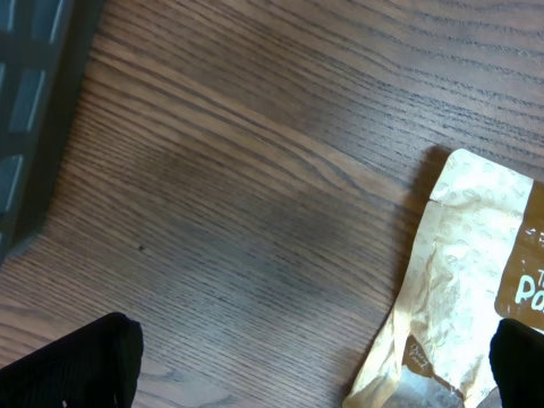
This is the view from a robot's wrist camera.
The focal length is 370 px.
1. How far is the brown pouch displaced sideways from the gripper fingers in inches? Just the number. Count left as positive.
-4.0
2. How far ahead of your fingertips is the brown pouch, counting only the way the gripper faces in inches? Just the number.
2.9
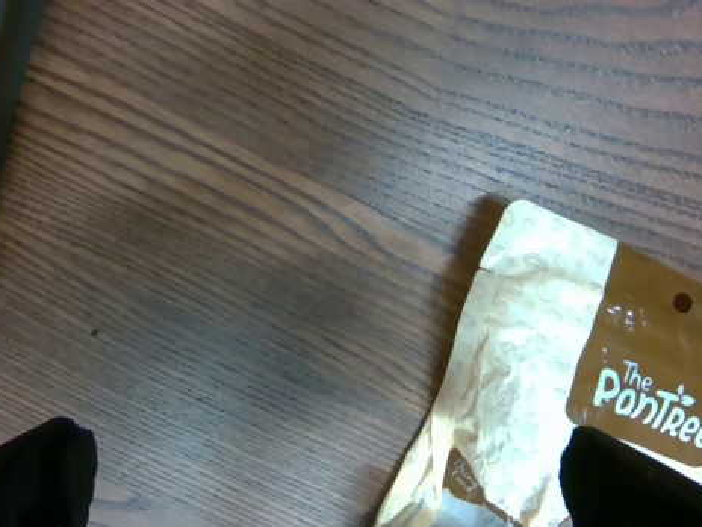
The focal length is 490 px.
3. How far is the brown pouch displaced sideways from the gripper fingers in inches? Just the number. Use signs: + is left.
-4.0
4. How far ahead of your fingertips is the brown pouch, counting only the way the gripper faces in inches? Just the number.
2.9
